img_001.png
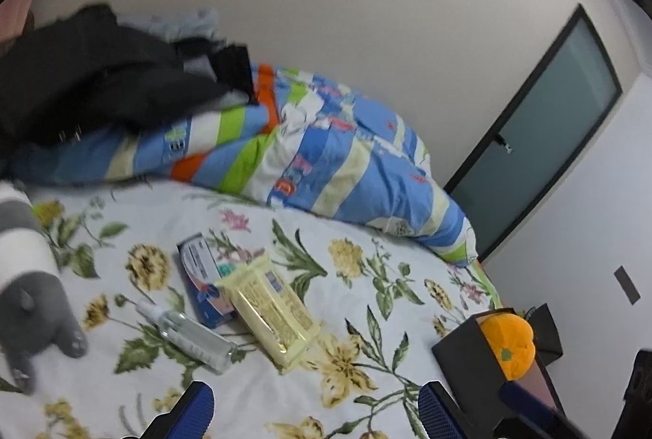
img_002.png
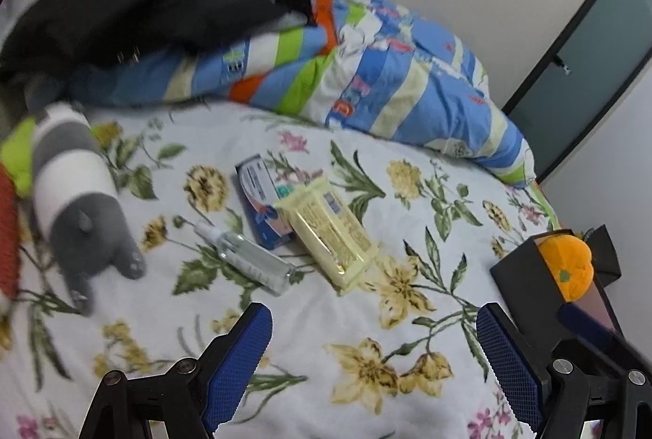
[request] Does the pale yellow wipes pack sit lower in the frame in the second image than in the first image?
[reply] no
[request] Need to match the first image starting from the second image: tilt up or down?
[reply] up
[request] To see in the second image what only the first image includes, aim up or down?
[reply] up
